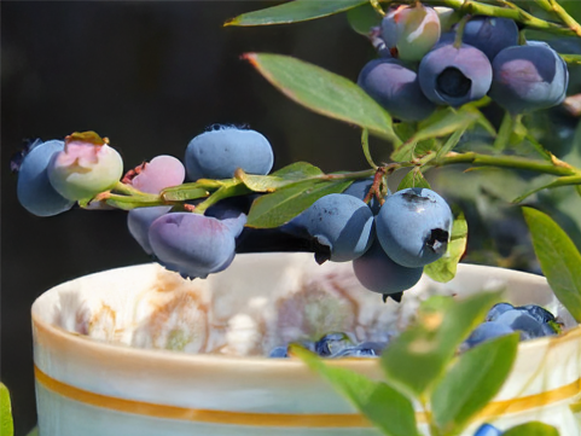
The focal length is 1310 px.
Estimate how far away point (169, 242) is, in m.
0.260
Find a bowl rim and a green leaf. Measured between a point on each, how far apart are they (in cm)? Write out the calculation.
Bowl rim: at (257, 360), depth ≈ 23.7 cm
Green leaf: at (324, 92), depth ≈ 24.2 cm
Offset across the image ≈ 5.0 cm
Depth offset = 24.2 − 23.7 = 0.5 cm
Distance = √(offset across the image² + depth offset²) = √(5.0² + 0.5²) = 5.0 cm
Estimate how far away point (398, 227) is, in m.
0.260
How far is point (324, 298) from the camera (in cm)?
35.0
